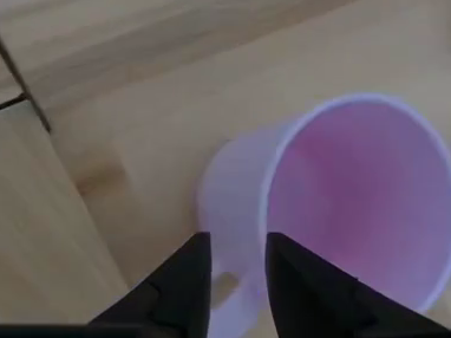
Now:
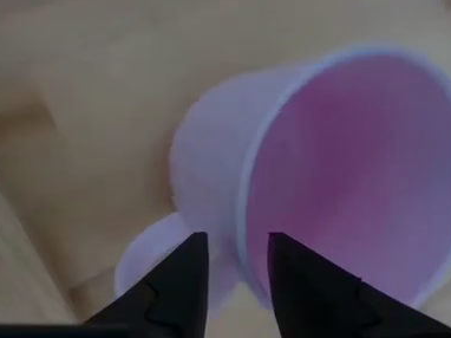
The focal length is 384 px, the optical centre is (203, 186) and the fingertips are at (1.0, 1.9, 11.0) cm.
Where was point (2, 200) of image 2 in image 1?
[98, 236]
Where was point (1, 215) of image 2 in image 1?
[97, 249]
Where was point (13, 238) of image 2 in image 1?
[105, 267]
